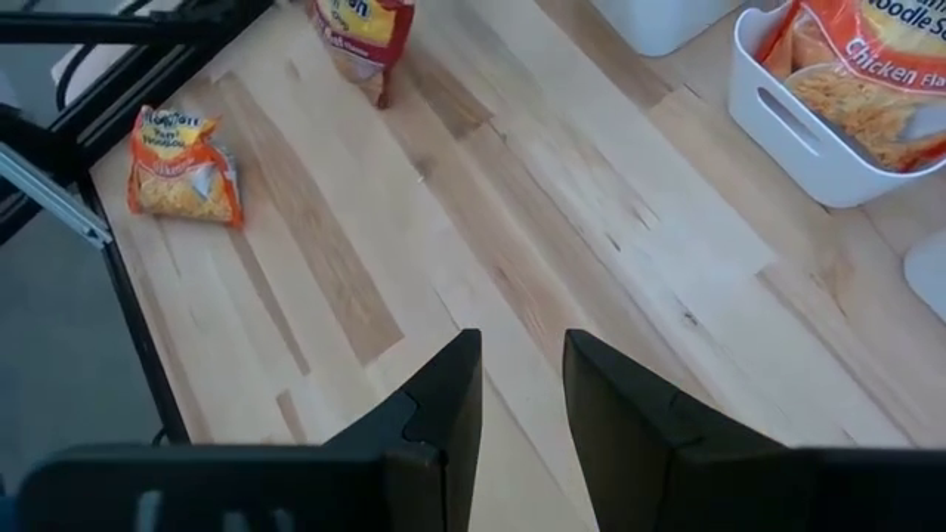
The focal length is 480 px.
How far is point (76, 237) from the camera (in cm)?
53.8
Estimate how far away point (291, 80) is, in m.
0.497
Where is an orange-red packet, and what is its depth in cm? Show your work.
Pixel: (182, 179)
Edge pixels: (182, 215), (196, 117)
Size in the image = sqrt((196 - 182)^2 + (215 - 117)^2) = 99 px
Actual size: about 9.7 cm
Depth = focal length * actual size / size in the image = 480 * 9.7 / 99 = 47.0 cm
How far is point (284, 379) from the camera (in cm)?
42.5
